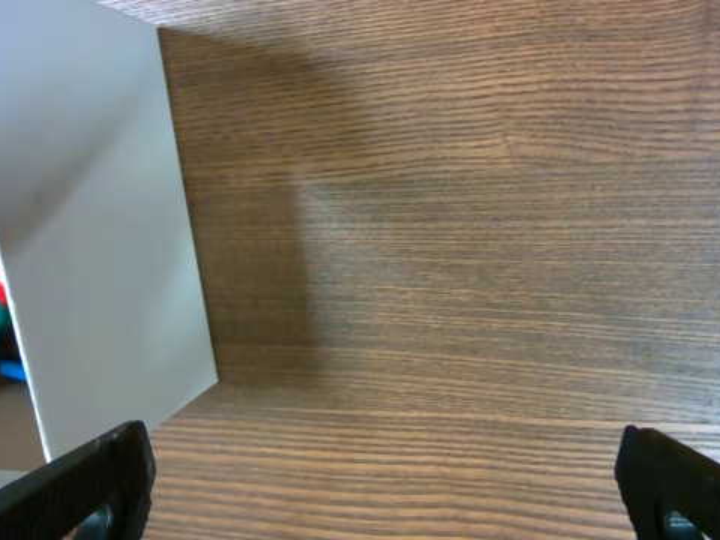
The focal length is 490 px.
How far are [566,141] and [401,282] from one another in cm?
9.7

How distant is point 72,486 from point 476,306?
0.591 ft

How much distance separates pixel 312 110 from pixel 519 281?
0.408 feet

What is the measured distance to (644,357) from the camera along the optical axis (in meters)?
0.208

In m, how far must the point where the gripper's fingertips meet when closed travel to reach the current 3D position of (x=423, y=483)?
0.178

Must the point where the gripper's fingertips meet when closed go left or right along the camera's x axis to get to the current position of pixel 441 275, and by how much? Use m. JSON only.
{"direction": "right", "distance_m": 0.032}

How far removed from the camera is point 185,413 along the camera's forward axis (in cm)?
28.9

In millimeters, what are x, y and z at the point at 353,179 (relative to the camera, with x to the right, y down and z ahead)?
(-3, -43, 230)

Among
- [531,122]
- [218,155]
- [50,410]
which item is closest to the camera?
[50,410]

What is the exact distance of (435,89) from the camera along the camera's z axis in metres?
0.211

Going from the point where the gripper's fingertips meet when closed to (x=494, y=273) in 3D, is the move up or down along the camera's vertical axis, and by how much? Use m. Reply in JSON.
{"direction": "up", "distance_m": 0.033}

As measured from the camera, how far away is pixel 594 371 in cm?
21.5

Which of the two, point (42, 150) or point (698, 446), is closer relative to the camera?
point (42, 150)

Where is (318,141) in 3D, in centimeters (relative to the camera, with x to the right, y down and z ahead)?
(-1.9, -6.1, 23.2)

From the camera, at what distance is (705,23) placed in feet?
0.578

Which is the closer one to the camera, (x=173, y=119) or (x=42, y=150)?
(x=42, y=150)

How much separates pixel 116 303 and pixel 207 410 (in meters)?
0.102

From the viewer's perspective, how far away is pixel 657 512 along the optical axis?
79 millimetres

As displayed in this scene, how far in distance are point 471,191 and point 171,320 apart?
0.154 meters

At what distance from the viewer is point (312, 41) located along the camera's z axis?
223 mm

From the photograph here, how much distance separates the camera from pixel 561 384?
221 mm

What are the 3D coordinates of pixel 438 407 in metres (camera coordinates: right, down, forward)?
(0.040, 0.069, 0.242)

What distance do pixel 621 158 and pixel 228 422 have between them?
242 mm

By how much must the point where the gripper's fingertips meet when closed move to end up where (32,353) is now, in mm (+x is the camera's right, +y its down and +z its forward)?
(-117, -7, 77)

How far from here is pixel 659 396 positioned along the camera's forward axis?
0.686ft

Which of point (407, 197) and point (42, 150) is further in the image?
point (407, 197)

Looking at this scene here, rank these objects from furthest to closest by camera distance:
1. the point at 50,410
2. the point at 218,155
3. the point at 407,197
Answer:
1. the point at 218,155
2. the point at 407,197
3. the point at 50,410
